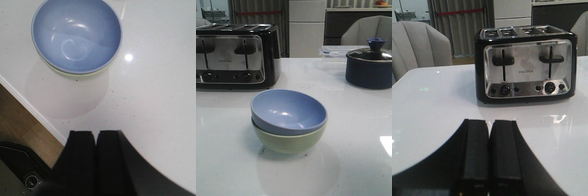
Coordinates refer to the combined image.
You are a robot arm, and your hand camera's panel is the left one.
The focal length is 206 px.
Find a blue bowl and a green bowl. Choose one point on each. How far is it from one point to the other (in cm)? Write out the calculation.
Blue bowl: at (76, 32), depth ≈ 36.7 cm
Green bowl: at (69, 73), depth ≈ 29.5 cm
Gap across the image ≈ 7.9 cm
Depth gap = 36.7 − 29.5 = 7.2 cm
Straight-line distance = √(gap across the image² + depth gap²) = √(7.9² + 7.2²) = 10.7 cm
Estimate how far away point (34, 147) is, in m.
1.000
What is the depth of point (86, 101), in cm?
34.6
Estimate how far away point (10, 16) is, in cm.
40.4
